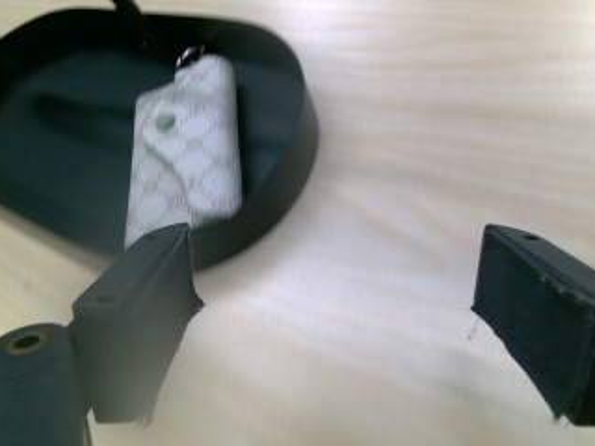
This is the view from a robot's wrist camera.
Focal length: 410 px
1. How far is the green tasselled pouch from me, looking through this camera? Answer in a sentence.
I don't see any green tasselled pouch in this image.
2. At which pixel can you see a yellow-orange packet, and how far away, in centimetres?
I'd need a view that shows the yellow-orange packet, and this one doesn't.
3. Please report the distance between the lens and pixel (x=214, y=249). Answer in a sentence.
Relative to the camera, pixel (x=214, y=249) sits at a depth of 18.4 cm.
4. Find the pouch. Give the pixel, then the depth in centimetres.
(x=186, y=151), 20.2 cm
